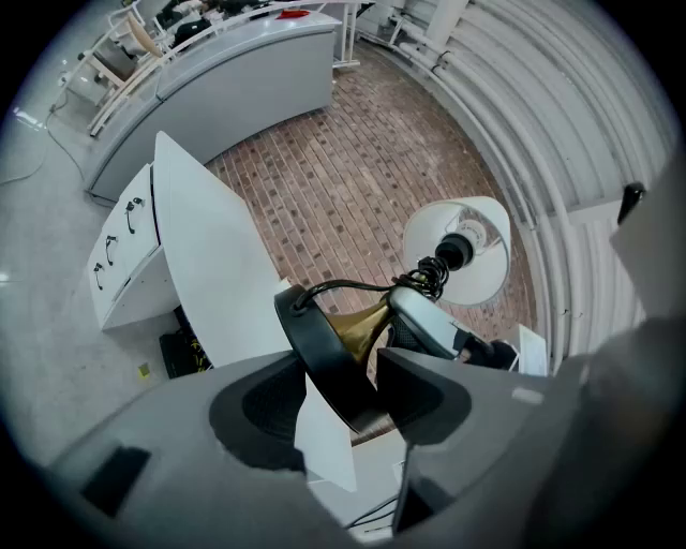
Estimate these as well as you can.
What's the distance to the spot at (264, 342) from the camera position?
428 millimetres
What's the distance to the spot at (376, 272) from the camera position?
879 millimetres
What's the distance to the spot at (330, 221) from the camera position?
854 millimetres
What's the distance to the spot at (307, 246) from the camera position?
845 millimetres
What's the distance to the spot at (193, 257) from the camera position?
299 millimetres
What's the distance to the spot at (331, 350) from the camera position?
90 millimetres
